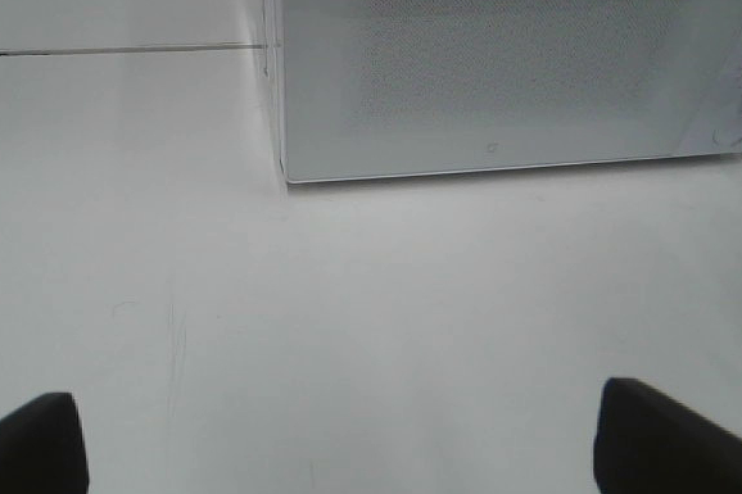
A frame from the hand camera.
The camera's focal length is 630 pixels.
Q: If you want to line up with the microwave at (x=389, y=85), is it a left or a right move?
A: right
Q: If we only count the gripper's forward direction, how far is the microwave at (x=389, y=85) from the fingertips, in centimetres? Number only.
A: 37.8
